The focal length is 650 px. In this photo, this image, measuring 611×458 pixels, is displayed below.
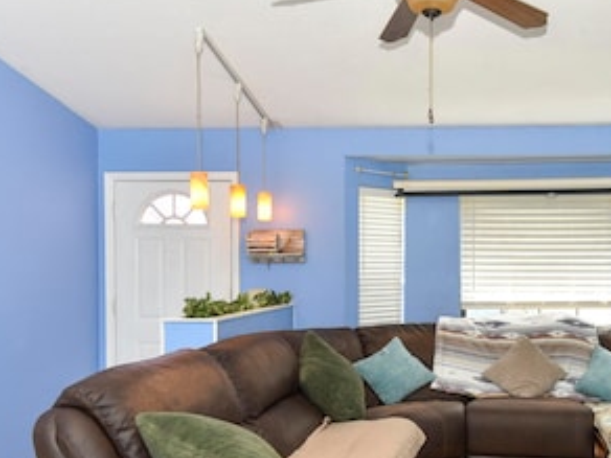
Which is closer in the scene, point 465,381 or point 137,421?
point 137,421

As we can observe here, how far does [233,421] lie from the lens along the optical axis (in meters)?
2.82

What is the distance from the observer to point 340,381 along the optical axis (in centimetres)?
382

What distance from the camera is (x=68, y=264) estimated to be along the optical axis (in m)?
5.31

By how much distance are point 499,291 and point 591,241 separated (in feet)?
2.95

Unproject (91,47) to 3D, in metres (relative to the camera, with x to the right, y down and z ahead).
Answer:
(-1.30, -1.12, 4.46)

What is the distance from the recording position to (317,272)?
532cm

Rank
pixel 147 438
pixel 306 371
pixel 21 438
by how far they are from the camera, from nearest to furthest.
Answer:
1. pixel 147 438
2. pixel 306 371
3. pixel 21 438

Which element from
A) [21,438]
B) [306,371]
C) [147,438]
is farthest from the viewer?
[21,438]

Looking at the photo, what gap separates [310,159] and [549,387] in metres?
2.60

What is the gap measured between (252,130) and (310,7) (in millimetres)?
1827

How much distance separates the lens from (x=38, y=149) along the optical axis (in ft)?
16.5

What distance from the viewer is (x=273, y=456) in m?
2.29

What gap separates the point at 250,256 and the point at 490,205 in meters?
2.09

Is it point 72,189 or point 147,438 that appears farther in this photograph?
point 72,189

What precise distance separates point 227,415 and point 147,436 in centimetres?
66

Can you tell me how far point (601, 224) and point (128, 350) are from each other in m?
4.14

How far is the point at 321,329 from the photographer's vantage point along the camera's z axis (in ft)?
15.2

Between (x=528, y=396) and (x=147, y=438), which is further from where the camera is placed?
(x=528, y=396)

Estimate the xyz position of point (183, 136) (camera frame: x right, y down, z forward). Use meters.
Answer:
(-0.97, -0.74, 5.69)

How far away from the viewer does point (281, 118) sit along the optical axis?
5266 millimetres

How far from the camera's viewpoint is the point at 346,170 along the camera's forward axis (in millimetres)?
5372

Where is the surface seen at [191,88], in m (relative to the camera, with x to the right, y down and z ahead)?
(-0.77, -0.98, 4.91)
